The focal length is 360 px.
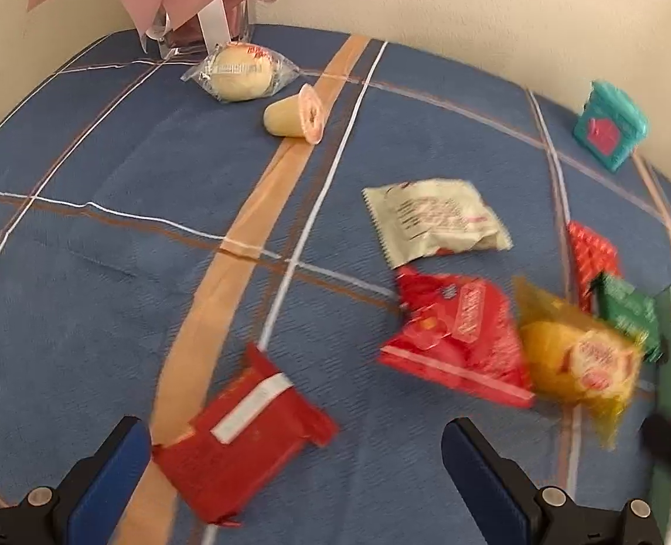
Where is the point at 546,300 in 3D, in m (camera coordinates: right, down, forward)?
(0.112, 0.011, 0.166)

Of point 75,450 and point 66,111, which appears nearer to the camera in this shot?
point 75,450

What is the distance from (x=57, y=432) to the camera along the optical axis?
13.6 cm

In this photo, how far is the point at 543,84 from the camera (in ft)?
1.35

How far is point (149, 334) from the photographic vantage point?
0.569 feet

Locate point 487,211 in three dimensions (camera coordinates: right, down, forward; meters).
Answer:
(0.104, -0.044, 0.231)

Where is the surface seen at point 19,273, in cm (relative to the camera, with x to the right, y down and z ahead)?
(-22.1, -0.8, 18.2)

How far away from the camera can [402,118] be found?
298 mm

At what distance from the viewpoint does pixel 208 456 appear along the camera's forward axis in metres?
0.13

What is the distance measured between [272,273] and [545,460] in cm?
19.6

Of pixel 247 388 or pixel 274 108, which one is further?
pixel 274 108

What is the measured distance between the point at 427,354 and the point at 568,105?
0.51 m

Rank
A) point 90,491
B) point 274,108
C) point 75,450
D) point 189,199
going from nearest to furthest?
point 90,491, point 75,450, point 189,199, point 274,108

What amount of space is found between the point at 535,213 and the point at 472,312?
0.16 m

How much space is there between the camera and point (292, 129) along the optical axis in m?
0.25

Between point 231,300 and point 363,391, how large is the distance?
0.281 ft

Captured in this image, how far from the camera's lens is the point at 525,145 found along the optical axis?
30.8 centimetres

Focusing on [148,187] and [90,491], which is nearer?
[90,491]

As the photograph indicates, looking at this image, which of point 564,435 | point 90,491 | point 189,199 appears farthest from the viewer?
point 189,199

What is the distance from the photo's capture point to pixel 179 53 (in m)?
0.35

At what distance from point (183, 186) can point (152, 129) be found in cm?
9.0

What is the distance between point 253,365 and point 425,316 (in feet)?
0.26

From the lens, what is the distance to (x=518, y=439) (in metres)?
0.17
